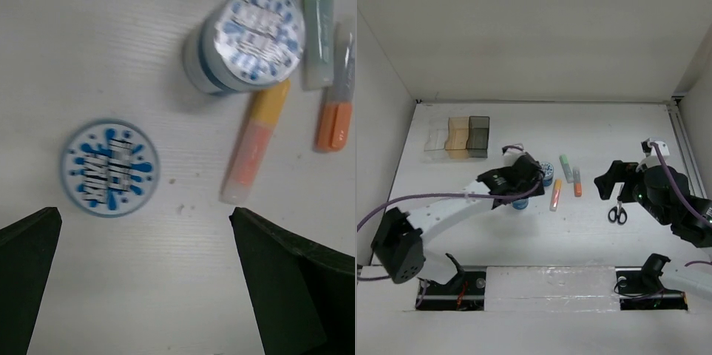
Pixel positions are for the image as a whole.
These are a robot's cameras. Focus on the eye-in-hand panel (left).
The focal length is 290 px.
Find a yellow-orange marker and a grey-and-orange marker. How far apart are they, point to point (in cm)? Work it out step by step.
Yellow-orange marker: pixel (252, 140), depth ≈ 25.8 cm
Grey-and-orange marker: pixel (339, 85), depth ≈ 26.5 cm
Offset across the image ≈ 9.9 cm
Depth offset = 26.5 − 25.8 = 0.7 cm
Distance = √(offset across the image² + depth offset²) = √(9.9² + 0.7²) = 9.9 cm
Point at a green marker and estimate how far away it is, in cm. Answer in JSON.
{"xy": [318, 41], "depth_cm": 25.6}
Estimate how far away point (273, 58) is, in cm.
18.7
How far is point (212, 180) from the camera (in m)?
0.272
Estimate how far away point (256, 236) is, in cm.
11.6
